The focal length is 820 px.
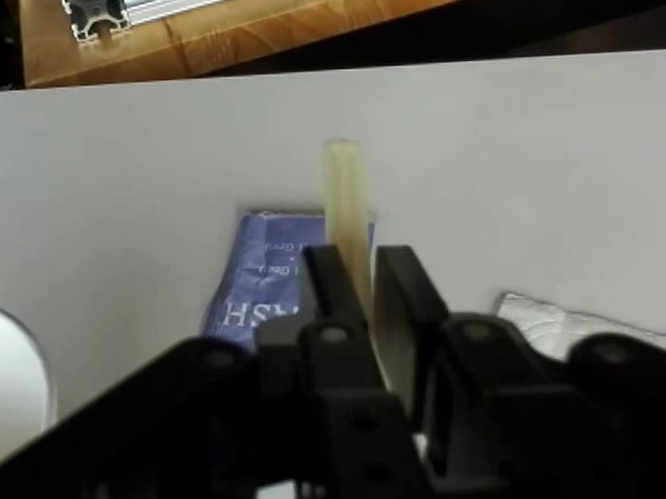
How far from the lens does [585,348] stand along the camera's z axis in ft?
0.430

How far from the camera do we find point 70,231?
0.377 m

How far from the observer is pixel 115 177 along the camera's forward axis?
39.9cm

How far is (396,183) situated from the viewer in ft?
1.246

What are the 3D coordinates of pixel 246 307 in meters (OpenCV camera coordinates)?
(-0.036, 0.024, 0.332)

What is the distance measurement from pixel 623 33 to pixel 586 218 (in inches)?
13.24

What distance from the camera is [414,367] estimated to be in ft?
0.473

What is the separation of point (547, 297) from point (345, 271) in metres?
0.191

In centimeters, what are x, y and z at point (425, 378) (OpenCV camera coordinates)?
(1.5, 2.2, 14.2)

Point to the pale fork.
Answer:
[345,188]

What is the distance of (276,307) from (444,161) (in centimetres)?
11.2

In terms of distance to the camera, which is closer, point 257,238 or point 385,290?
point 385,290

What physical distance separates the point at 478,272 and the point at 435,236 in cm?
2.6

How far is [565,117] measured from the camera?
0.399m

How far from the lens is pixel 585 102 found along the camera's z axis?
40.5cm

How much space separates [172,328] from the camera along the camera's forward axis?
1.096 ft

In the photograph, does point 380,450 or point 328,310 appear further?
point 328,310

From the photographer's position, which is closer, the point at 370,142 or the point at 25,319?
the point at 25,319
